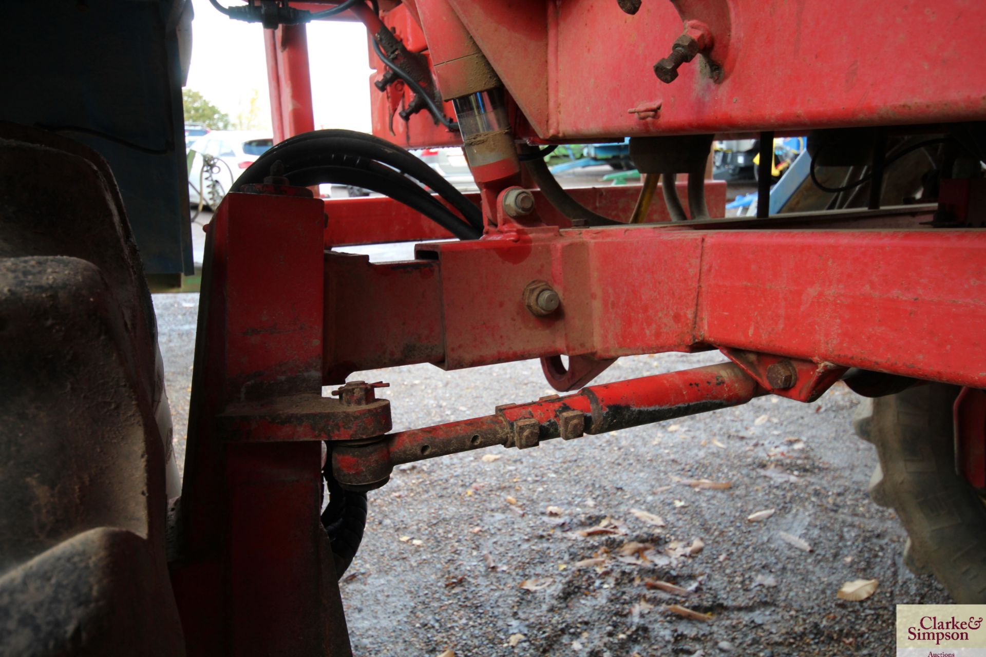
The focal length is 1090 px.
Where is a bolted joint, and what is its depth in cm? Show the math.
Location: (683, 50)
Opposite edges: (658, 79), (705, 25)
Apparent size = sqrt((705 - 658)**2 + (79 - 25)**2) = 72 px
Actual size ~ 10.0 cm
Distance from the camera = focal length * actual size / apparent size = 1090 * 10.0 / 72 = 151.4 cm
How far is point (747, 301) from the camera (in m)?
1.631
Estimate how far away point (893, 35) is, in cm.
136.1
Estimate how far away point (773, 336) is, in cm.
160.0
